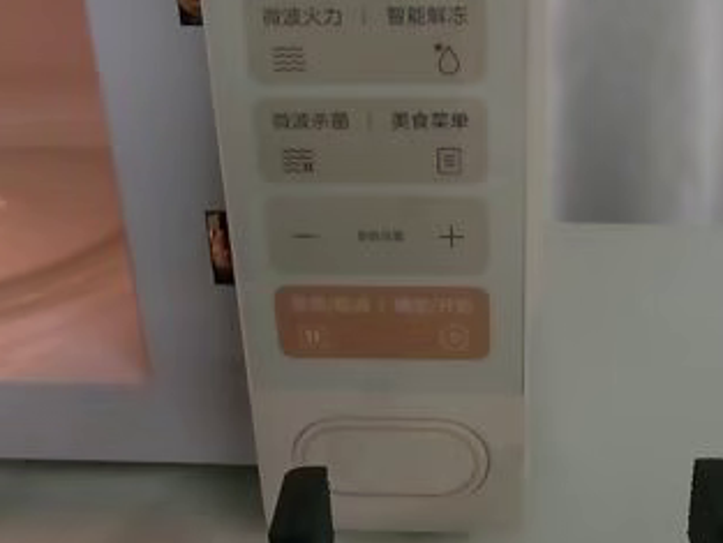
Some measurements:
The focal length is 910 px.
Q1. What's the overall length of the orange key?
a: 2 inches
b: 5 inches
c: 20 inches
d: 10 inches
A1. a

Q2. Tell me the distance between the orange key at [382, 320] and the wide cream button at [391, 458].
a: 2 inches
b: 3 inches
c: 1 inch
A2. a

